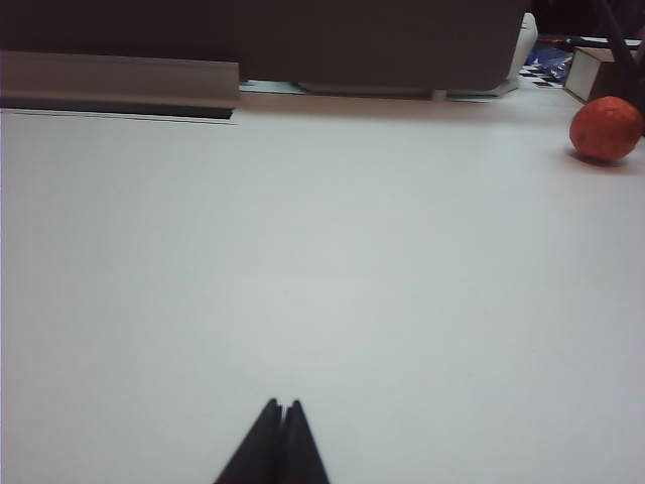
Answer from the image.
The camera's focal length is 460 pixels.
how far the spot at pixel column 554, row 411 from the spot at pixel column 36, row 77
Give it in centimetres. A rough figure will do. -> 80 cm
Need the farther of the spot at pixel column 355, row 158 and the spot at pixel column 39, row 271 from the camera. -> The spot at pixel column 355, row 158
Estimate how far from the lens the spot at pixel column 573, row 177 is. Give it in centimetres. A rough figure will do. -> 54 cm
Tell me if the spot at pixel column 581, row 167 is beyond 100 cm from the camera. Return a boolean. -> False
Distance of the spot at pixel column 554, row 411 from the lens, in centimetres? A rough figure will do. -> 27 cm
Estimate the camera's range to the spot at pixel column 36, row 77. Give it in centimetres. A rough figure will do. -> 70 cm
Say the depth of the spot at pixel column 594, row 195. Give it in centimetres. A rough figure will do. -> 51 cm
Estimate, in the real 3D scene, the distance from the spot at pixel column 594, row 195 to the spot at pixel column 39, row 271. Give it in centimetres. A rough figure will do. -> 54 cm
